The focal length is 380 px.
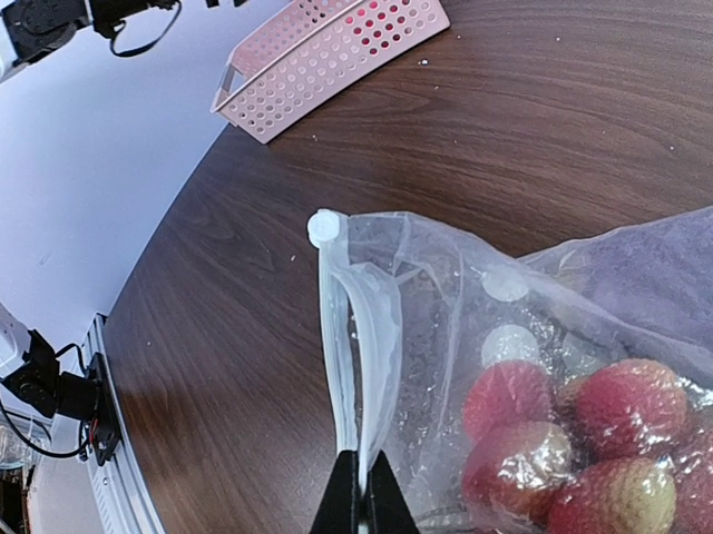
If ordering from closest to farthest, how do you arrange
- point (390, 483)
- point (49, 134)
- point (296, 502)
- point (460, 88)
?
point (390, 483), point (296, 502), point (460, 88), point (49, 134)

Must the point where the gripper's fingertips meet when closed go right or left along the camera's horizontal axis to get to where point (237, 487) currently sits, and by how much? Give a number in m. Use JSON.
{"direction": "left", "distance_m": 0.095}

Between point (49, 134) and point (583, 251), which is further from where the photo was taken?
point (49, 134)

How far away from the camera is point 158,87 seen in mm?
522

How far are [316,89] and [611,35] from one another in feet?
1.009

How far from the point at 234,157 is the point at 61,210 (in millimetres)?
329

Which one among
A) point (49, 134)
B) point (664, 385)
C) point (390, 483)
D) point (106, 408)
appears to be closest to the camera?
point (390, 483)

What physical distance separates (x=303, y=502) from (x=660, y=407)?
0.207 meters

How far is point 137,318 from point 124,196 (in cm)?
23.1

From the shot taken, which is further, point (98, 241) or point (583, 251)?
point (98, 241)

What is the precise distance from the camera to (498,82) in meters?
0.274

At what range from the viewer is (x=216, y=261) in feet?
1.273

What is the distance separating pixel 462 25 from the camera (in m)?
0.342

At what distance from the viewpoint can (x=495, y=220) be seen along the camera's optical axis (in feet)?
0.734

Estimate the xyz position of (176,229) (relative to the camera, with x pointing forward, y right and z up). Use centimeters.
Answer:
(49.7, -26.6, 5.0)

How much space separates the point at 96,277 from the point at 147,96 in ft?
1.090

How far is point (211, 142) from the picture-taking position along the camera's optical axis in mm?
618

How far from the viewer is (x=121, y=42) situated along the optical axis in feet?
1.495

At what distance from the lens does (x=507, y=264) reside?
7.85 inches

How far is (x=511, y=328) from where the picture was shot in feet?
0.592

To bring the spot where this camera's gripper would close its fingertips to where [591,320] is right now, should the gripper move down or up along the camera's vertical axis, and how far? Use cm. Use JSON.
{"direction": "up", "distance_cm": 2.7}

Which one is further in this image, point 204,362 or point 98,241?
point 98,241

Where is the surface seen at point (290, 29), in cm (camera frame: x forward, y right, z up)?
(48.8, -10.8, 35.5)

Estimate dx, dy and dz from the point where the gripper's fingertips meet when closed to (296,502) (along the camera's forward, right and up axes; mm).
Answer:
(118, -44, -100)

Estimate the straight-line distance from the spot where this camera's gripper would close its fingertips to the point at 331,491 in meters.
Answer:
0.023

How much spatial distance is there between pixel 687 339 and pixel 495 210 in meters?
0.139

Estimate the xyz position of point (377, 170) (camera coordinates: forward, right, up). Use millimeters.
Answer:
(306, 13, 78)
